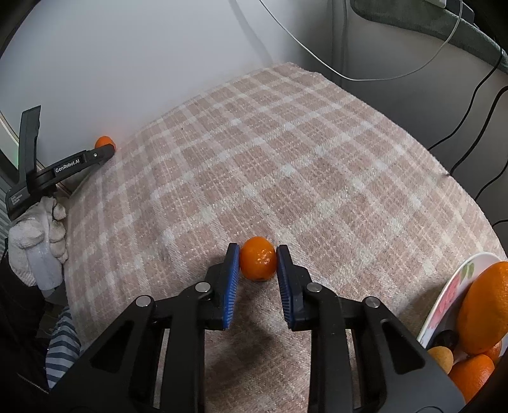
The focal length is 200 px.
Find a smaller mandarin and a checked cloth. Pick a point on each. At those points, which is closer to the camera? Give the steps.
Smaller mandarin: at (257, 262), depth ≈ 11.2 cm
Checked cloth: at (285, 175), depth ≈ 16.6 cm
Comparison: 11.2 < 16.6
Answer: smaller mandarin
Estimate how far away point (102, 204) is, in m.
0.181
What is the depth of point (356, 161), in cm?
16.3
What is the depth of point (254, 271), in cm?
11.2
